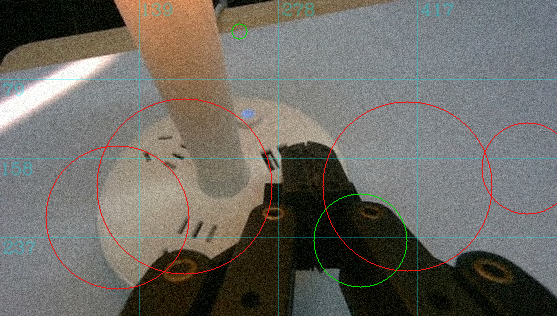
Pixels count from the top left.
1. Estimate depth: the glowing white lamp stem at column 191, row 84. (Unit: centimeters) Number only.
8.3
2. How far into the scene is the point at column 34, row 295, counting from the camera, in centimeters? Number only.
13.4
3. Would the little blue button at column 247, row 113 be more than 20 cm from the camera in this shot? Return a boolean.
False
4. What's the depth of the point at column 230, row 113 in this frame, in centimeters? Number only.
10.2
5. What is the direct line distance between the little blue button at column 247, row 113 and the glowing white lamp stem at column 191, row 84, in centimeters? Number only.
7.6
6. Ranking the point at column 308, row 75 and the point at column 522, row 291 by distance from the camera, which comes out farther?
point at column 308, row 75
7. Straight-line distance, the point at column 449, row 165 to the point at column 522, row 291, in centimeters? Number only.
13.6
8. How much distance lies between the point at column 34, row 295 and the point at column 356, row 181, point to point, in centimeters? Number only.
17.2
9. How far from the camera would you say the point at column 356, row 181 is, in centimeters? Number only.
16.7
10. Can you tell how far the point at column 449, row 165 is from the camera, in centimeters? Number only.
17.1
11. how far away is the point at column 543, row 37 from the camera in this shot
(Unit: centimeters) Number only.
25.2
